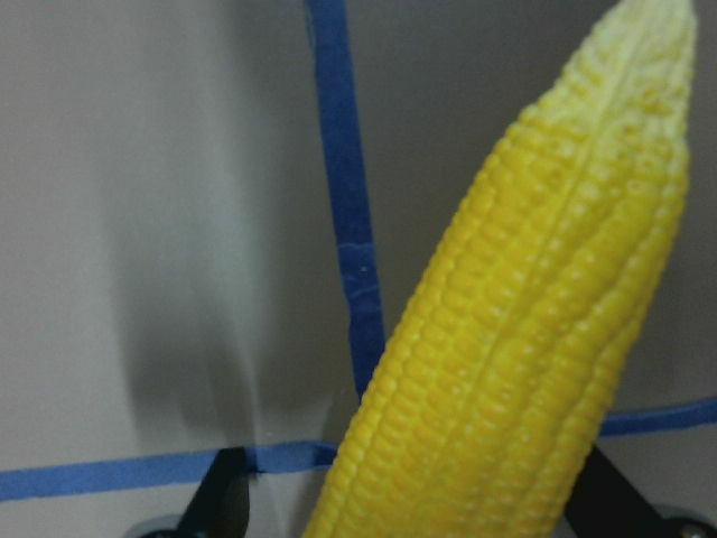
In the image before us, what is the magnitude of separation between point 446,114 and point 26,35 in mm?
110

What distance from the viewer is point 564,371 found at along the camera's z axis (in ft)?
0.34

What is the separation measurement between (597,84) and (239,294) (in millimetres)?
101

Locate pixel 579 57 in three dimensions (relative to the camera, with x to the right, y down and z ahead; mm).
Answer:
(45, -44, 106)

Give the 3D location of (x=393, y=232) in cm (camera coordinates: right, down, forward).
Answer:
(0.9, -1.1, 14.2)

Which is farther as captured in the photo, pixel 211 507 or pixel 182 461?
pixel 182 461

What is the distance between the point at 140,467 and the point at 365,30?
0.459ft

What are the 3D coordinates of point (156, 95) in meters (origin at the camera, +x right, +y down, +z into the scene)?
(-0.053, -0.046, 0.135)

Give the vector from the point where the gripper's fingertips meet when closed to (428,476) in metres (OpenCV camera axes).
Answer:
(0.002, -0.014, -0.051)

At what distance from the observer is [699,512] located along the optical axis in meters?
0.16

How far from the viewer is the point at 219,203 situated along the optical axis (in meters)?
0.14

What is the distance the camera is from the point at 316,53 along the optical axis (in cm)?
13.3

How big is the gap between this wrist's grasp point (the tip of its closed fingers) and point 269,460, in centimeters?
4.0

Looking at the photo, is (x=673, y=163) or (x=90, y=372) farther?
(x=90, y=372)

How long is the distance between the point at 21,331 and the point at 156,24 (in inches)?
3.65

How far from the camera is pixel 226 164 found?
139 mm

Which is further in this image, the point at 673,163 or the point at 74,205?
the point at 74,205

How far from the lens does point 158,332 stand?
148mm

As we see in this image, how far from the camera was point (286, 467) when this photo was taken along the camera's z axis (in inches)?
6.13

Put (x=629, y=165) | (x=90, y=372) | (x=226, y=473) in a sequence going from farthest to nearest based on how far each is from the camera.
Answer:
(x=90, y=372)
(x=226, y=473)
(x=629, y=165)

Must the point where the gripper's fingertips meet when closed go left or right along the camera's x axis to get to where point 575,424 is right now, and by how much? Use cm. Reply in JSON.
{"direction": "right", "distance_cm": 3.1}

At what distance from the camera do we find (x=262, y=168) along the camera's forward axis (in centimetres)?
13.9

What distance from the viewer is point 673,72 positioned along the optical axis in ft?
0.32

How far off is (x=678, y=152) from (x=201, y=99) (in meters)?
0.11

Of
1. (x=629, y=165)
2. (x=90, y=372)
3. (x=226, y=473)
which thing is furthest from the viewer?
(x=90, y=372)

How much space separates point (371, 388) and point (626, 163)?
0.07 m
